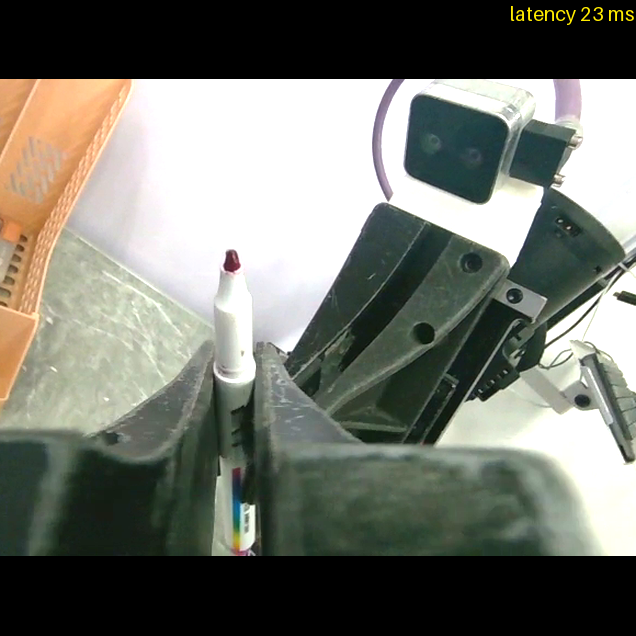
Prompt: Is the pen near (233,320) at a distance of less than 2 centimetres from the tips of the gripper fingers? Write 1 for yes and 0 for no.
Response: 0

